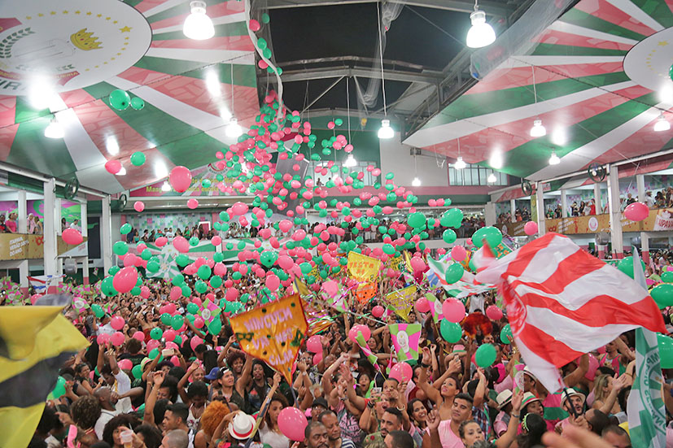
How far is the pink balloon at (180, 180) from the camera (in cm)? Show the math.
Endpoints: (180, 165), (180, 192)
Actual span ~ 32.0 cm
Span in the image = 192 - 165 = 27 px
Focal length ~ 460 px
Depth = focal length * actual span / span in the image = 460 * 32.0 / 27 = 545.2 cm
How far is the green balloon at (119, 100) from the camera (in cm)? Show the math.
Endpoints: (108, 100), (130, 100)
Actual span ~ 23.3 cm
Span in the image = 130 - 108 = 22 px
Depth = focal length * actual span / span in the image = 460 * 23.3 / 22 = 487.2 cm
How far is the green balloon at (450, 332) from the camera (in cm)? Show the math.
Endpoints: (450, 321), (450, 343)
Actual span ~ 20.6 cm
Span in the image = 343 - 321 = 22 px
Depth = focal length * actual span / span in the image = 460 * 20.6 / 22 = 430.7 cm
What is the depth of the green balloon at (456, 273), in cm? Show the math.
Endpoints: (454, 262), (454, 283)
Actual span ~ 20.9 cm
Span in the image = 283 - 262 = 21 px
Depth = focal length * actual span / span in the image = 460 * 20.9 / 21 = 457.8 cm
